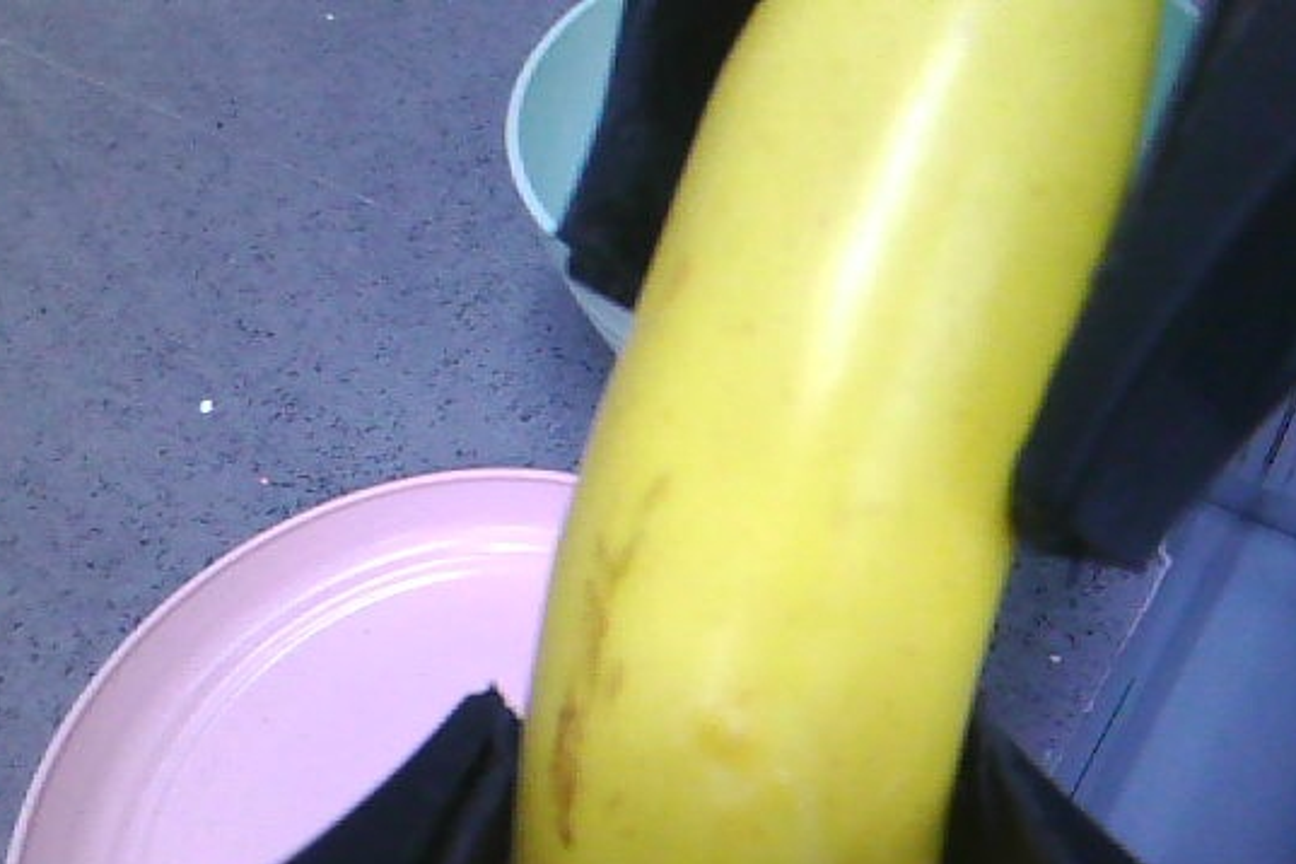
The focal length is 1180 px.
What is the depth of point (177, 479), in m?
0.385
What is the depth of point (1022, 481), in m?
0.089
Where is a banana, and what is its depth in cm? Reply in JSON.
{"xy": [785, 549], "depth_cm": 8.8}
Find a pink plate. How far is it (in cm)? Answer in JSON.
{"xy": [314, 652], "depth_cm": 33.2}
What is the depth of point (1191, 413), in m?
0.088
